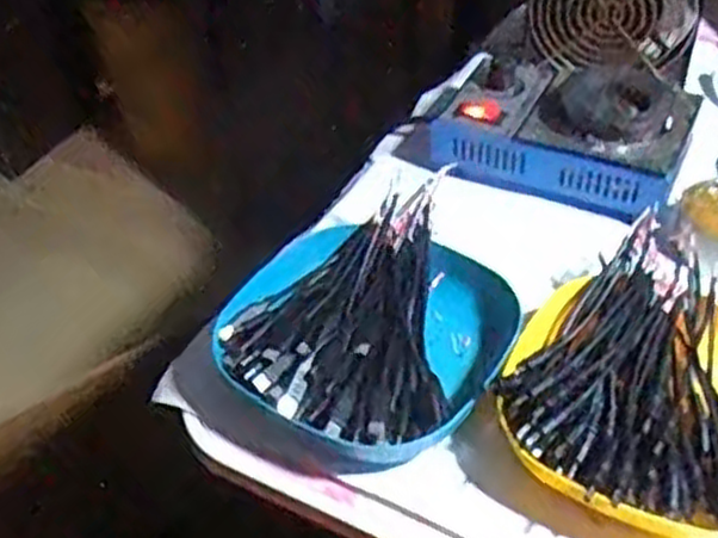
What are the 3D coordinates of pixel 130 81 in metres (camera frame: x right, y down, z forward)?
(-0.304, -0.249, 1.214)

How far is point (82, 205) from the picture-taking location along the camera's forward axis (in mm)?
1346

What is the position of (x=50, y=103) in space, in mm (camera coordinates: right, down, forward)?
(-413, -222, 1222)

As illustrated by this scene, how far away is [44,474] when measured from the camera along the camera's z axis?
0.796 metres

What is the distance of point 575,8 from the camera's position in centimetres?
64.7

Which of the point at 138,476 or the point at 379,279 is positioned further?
the point at 138,476

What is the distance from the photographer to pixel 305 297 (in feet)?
1.574

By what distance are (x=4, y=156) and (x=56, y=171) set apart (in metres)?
0.072

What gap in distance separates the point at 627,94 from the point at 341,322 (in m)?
0.237

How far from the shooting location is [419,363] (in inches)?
18.23

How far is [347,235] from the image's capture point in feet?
1.706

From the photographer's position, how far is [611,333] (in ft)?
1.451

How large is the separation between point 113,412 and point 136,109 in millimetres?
546

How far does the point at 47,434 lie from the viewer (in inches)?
31.53

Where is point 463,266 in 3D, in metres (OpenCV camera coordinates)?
(0.058, -0.001, 0.510)

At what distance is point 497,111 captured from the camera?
582mm

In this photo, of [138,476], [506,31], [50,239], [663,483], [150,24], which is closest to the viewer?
[663,483]

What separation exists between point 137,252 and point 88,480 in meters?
0.685

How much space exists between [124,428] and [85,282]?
2.147 feet

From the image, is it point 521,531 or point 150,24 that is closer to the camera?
point 521,531

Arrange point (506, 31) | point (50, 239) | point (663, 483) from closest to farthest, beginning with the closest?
1. point (663, 483)
2. point (506, 31)
3. point (50, 239)

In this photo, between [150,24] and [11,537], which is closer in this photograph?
[11,537]

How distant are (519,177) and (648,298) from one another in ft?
0.457
